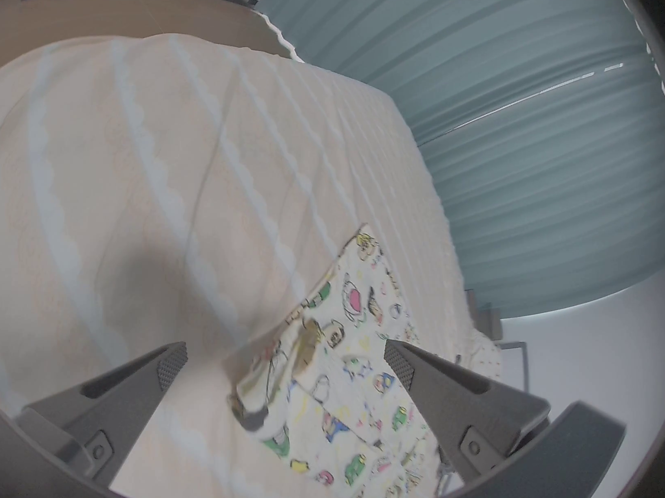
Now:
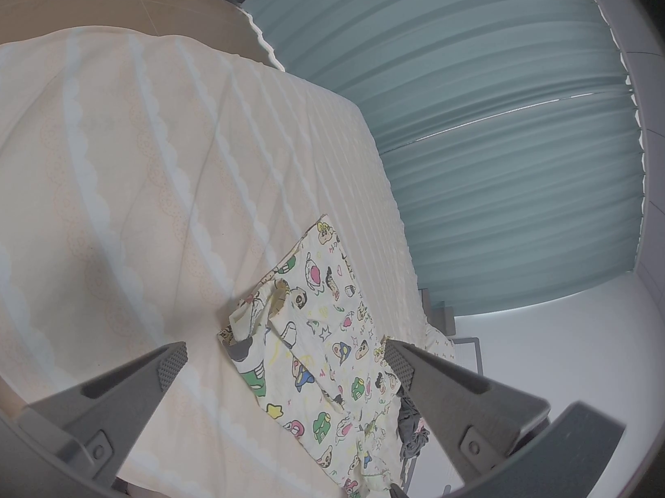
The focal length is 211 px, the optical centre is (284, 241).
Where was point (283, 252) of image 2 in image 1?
[314, 279]
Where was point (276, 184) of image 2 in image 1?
[302, 193]
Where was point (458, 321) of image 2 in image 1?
[504, 324]
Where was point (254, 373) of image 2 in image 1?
[273, 440]
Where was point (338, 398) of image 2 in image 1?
[377, 443]
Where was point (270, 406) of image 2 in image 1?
[294, 462]
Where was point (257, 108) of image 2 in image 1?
[274, 103]
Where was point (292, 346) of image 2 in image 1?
[323, 401]
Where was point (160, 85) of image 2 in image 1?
[146, 89]
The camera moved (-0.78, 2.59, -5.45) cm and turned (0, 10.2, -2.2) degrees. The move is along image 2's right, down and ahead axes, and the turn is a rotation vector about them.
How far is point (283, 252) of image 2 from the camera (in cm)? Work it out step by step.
Same point in image 1: (314, 279)
Lens distortion: small
Without the rotation = (314, 279) rotated by (0, -10.2, 2.2) degrees = (275, 279)
Disparity in y = 279 - 252 = 27 px
Pixels from centre = 279 - 241 = 38 px
Depth = (focal length * move down - pixels from centre * move ahead) / disparity = (211 * 2.59 - 38 * (-5.45)) / 27 = (546.49 - (-207.1)) / 27 = 753.59 / 27 = 27.9 cm
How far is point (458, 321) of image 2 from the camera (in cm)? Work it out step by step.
Same point in image 1: (504, 324)
Lens distortion: too large to triangulate
Depth: about 160.4 cm
